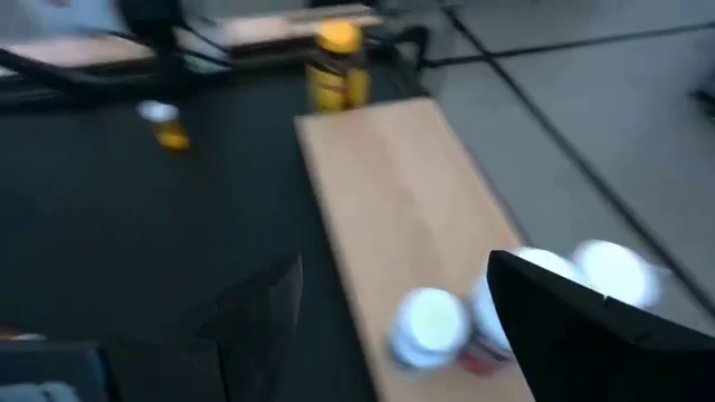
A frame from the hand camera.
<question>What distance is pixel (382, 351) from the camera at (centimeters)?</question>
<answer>31.6</answer>
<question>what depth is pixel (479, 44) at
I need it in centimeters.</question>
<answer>228.4</answer>
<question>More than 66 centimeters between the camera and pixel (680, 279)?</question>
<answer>Yes.</answer>
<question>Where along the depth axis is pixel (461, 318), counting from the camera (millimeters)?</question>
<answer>243</answer>
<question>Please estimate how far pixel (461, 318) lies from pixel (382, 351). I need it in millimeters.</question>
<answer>102</answer>
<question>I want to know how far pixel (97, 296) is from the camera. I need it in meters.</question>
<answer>0.374</answer>
